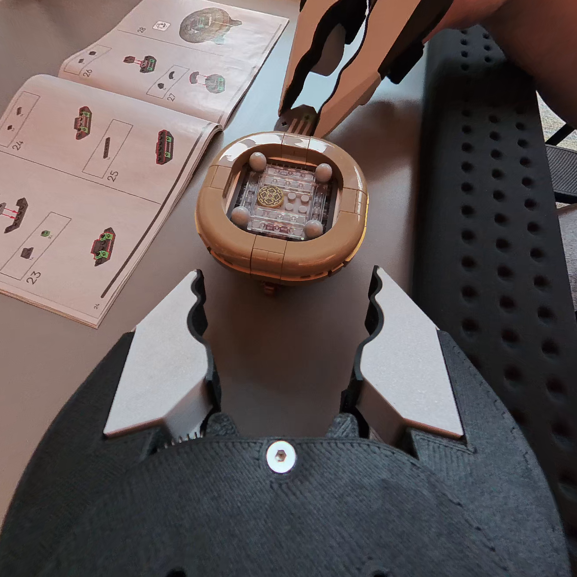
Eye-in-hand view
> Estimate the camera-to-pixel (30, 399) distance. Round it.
roughly 14 cm
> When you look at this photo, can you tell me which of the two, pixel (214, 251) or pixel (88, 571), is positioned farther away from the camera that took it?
pixel (214, 251)
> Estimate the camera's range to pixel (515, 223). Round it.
roughly 17 cm
